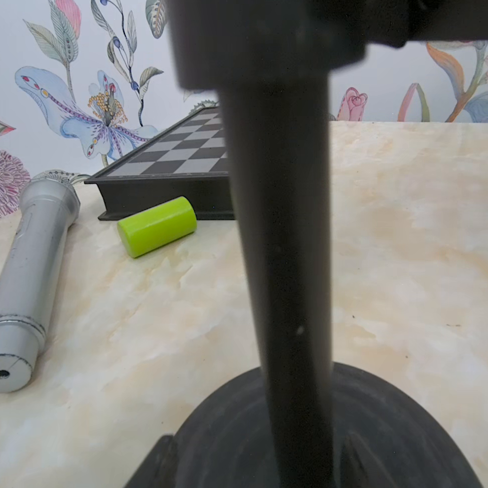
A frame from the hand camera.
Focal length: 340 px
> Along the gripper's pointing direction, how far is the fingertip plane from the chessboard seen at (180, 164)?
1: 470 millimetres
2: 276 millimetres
2
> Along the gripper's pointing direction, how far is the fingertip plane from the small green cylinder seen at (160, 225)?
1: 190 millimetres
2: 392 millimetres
1
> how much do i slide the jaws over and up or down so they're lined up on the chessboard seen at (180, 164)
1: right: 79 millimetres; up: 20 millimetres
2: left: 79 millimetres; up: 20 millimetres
2
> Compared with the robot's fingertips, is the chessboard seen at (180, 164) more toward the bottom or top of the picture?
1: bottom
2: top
2
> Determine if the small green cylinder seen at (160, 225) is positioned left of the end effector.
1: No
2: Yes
2
